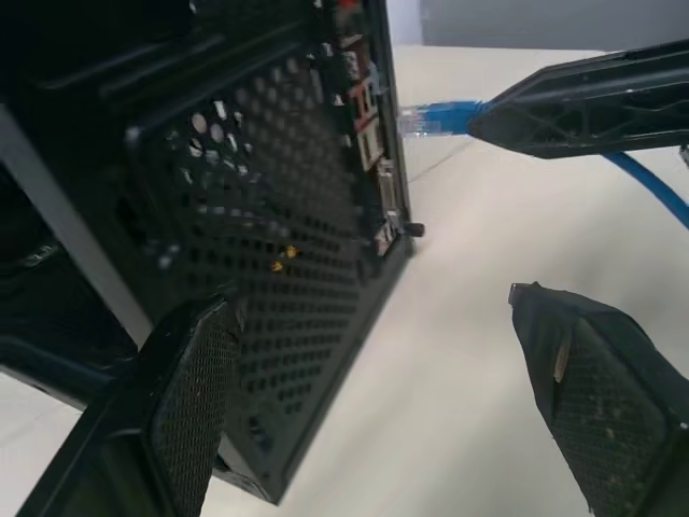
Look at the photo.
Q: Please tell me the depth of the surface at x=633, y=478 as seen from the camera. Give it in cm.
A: Close to 6.0 cm.
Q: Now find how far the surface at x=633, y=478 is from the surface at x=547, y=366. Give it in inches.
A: 1.0 in or so.
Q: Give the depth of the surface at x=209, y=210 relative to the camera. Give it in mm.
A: 124 mm from the camera.
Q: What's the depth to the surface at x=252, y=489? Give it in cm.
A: The camera is 18.4 cm from the surface at x=252, y=489.
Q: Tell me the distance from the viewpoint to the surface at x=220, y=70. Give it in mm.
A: It's about 121 mm away.
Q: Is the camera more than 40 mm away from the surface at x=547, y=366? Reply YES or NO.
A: YES
